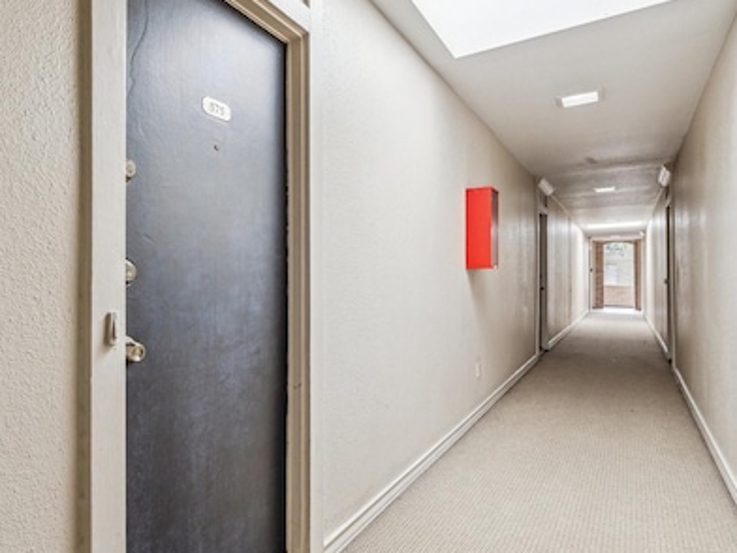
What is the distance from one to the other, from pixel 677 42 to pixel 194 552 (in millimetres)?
3252

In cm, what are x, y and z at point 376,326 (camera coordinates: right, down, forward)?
(1, 23, 220)

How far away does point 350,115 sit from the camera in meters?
2.00

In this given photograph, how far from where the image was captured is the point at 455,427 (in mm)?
3288

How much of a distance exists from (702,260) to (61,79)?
3.98 metres

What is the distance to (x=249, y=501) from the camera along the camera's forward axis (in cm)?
152

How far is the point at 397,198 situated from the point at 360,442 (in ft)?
3.84

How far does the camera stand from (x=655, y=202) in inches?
329

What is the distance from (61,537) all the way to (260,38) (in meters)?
1.51

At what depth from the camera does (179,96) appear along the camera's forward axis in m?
1.23

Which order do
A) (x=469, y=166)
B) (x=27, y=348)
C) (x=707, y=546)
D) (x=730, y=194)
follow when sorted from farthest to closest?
(x=469, y=166) > (x=730, y=194) > (x=707, y=546) > (x=27, y=348)

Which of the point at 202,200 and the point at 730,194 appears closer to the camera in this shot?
the point at 202,200

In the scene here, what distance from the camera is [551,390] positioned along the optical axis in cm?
478

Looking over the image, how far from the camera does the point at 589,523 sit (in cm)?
225

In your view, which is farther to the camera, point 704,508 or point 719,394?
point 719,394

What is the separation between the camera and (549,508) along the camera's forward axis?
2365 millimetres

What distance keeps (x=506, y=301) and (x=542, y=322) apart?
2302 millimetres

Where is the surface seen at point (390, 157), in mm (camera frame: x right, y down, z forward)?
(80, -583, 2357)

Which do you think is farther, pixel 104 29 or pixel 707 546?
pixel 707 546

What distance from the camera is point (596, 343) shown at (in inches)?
310

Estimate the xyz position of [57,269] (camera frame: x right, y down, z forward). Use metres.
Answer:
(-0.64, -0.01, 0.88)

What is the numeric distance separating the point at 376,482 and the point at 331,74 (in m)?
1.78

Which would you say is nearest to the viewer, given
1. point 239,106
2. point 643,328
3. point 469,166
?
point 239,106
